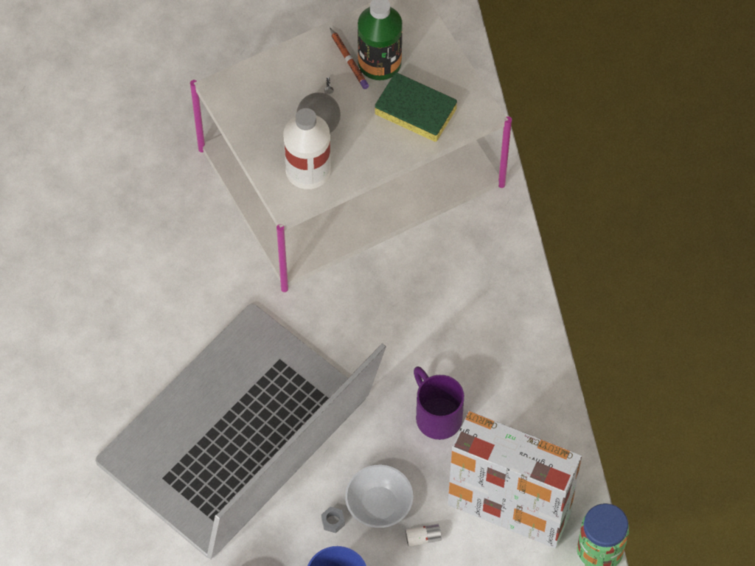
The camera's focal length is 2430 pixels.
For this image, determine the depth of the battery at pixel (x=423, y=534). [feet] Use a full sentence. The battery at pixel (x=423, y=534) appears at a camera distance of 11.8 ft.
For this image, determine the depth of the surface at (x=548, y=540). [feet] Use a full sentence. The surface at (x=548, y=540) appears at a camera distance of 11.8 ft.
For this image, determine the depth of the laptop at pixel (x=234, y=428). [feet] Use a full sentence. The laptop at pixel (x=234, y=428) appears at a camera distance of 12.1 ft.
